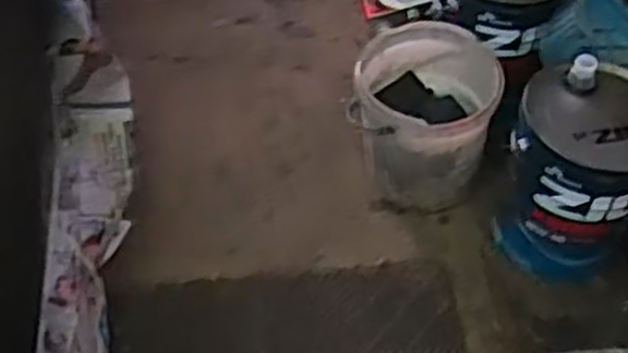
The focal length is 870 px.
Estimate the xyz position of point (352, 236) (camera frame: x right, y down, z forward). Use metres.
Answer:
(0.081, 0.126, 1.814)

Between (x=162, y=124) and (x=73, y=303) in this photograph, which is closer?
(x=73, y=303)

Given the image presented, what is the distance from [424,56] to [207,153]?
22.37 inches

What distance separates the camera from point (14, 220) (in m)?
1.160

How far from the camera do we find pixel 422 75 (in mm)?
1866

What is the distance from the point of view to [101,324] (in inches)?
58.52

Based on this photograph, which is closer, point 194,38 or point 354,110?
point 354,110

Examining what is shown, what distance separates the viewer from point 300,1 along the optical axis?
2434 mm

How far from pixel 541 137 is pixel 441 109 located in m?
0.383

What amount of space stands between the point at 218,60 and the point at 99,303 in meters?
0.920

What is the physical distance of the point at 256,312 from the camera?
170.0 cm

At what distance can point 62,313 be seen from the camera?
1.293m

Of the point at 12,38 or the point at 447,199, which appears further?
the point at 447,199

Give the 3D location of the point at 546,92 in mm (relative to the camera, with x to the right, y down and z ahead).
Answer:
(432, -157, 1590)

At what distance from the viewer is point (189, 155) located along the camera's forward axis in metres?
2.063

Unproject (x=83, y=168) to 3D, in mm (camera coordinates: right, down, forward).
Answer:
(-395, -14, 1541)

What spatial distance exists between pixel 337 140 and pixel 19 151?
0.876 m

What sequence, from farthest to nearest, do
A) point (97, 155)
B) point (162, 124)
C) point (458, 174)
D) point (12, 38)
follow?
point (162, 124)
point (458, 174)
point (97, 155)
point (12, 38)

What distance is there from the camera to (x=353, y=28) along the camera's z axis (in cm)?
237.9

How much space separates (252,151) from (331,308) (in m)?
0.497

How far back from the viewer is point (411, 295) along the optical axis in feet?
5.594

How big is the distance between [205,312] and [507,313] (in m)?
0.608

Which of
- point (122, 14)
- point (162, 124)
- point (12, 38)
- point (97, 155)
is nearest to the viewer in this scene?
point (12, 38)
